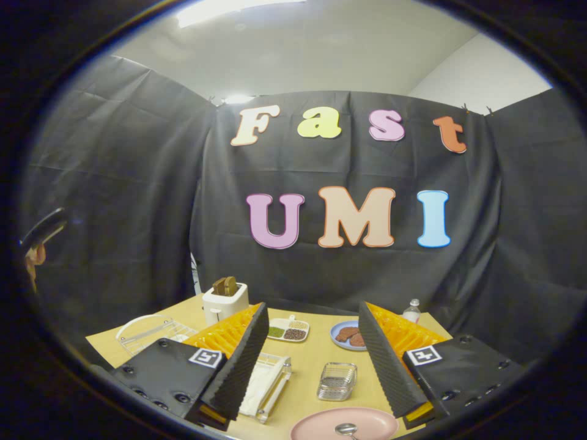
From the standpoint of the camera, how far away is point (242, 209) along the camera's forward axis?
1031mm

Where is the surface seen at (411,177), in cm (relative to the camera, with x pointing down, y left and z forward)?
(-23.4, -53.7, 79.4)

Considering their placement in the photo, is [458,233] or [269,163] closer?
[458,233]

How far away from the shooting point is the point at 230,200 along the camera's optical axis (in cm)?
105.6

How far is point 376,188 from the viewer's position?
0.835m

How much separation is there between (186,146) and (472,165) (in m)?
1.595

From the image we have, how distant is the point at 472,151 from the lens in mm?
683

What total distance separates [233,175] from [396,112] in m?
0.980

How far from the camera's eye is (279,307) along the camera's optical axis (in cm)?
94.7

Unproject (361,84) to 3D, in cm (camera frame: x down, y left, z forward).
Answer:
(-162.3, -62.8, 151.6)

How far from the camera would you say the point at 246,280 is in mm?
1000

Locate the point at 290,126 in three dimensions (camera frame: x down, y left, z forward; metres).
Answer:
(-0.586, 0.032, 0.991)

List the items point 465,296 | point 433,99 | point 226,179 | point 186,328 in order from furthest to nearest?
point 433,99 > point 226,179 > point 465,296 > point 186,328

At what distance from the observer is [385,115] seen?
0.846m

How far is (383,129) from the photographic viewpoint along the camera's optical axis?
84.5cm

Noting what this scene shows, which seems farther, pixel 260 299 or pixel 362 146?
pixel 260 299

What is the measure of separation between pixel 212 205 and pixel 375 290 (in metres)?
0.993

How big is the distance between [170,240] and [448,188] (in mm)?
1440

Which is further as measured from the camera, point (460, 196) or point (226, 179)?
point (226, 179)

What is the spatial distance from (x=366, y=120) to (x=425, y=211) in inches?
23.86

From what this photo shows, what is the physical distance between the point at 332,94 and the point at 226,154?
0.743m

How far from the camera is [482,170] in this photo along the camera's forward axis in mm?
649

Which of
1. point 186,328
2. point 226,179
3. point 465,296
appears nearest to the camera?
point 186,328
